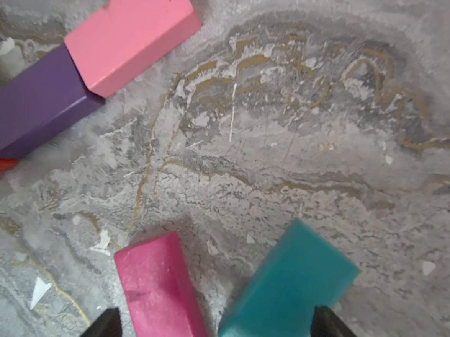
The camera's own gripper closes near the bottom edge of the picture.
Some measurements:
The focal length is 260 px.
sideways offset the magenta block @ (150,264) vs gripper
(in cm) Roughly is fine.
3 to the left
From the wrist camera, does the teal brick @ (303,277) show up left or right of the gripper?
right
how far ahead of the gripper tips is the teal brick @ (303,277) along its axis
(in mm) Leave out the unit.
14
